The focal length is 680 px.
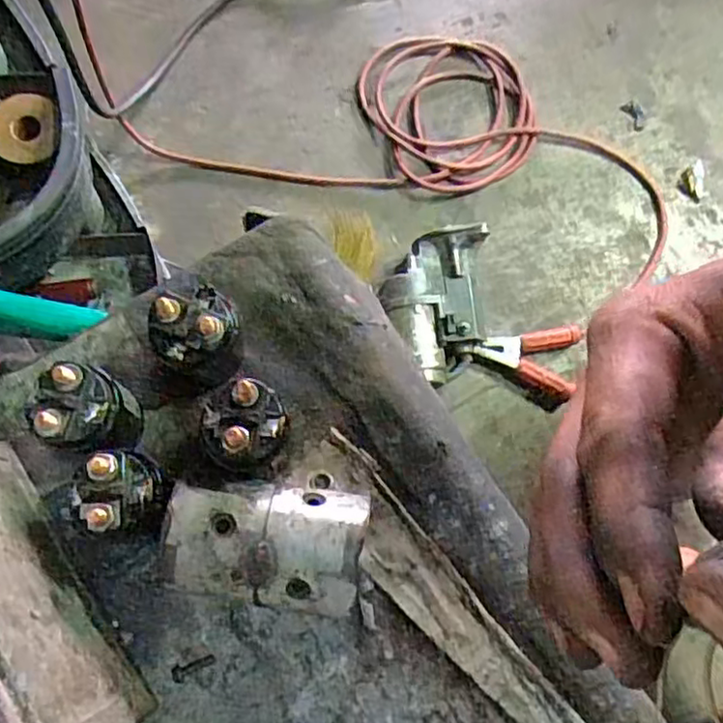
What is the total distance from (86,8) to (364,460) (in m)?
1.148

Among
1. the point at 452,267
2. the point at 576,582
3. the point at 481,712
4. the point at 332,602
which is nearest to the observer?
the point at 576,582

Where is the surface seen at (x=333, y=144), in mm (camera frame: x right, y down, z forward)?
(-46, -363, 1139)

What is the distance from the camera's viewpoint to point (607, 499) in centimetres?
16.3

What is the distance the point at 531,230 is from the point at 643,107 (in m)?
0.316

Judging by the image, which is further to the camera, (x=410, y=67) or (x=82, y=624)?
(x=410, y=67)

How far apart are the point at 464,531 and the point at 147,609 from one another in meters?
0.196

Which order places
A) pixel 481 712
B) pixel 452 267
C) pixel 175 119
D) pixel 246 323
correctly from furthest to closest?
pixel 175 119, pixel 452 267, pixel 246 323, pixel 481 712

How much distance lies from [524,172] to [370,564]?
0.884m

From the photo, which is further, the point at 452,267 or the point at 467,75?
the point at 467,75

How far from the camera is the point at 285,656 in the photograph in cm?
39.8

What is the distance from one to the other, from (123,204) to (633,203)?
0.828 m

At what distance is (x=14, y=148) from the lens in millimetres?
413

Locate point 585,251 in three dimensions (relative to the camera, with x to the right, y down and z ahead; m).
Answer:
(0.359, -0.176, 1.105)

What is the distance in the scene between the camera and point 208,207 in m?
1.086

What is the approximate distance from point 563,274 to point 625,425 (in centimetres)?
96.2

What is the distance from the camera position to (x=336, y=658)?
39.9 centimetres

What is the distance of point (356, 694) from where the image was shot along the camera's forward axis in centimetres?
39.5

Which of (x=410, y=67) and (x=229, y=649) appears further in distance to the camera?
(x=410, y=67)

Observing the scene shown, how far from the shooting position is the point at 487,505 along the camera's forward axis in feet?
1.395

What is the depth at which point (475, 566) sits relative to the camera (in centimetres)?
41.5

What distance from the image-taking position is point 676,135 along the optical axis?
1.170 meters

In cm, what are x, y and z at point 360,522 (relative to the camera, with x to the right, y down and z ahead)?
(-0.1, 8.5, 36.1)
